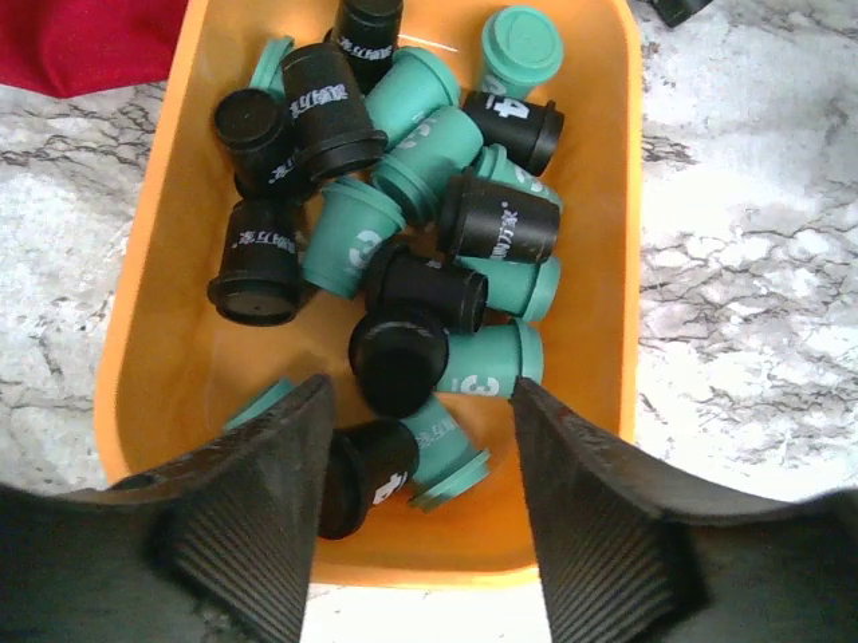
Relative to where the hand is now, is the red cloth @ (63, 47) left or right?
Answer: Left.
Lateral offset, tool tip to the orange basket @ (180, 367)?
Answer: Around 8.1 centimeters to the left.
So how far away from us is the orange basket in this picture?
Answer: The depth is 18.4 centimeters.
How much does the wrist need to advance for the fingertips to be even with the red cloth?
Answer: 14.0 centimeters forward.
